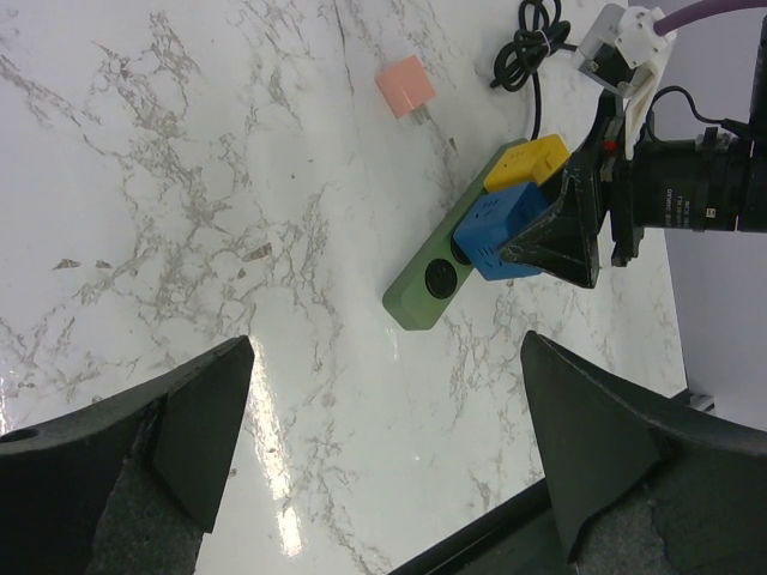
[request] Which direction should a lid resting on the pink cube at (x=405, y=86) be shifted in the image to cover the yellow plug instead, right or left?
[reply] Right.
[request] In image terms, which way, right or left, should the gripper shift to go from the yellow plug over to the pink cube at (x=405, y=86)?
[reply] Left.
